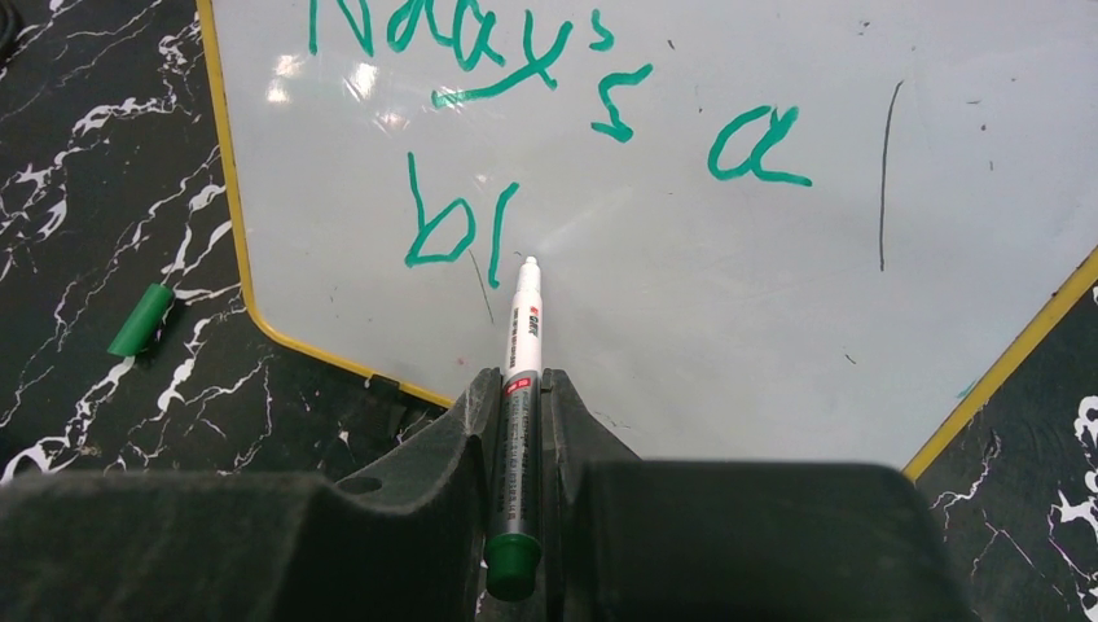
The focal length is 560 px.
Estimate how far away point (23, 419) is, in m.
0.29
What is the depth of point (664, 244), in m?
0.19
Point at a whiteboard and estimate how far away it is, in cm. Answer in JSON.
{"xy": [787, 305], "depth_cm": 18.7}
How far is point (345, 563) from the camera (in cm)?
4.4
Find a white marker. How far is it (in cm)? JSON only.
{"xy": [513, 538], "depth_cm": 9.6}
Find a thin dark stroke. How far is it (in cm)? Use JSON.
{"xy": [901, 80], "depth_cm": 14.5}
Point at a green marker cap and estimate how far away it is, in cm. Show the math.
Location: (146, 314)
Edges: (120, 355), (165, 287)
Apparent size = sqrt((165 - 120)^2 + (355 - 287)^2) = 82 px
Actual size ≈ 4.1 cm
Depth = focal length * actual size / apparent size = 560 * 4.1 / 82 = 28.0 cm
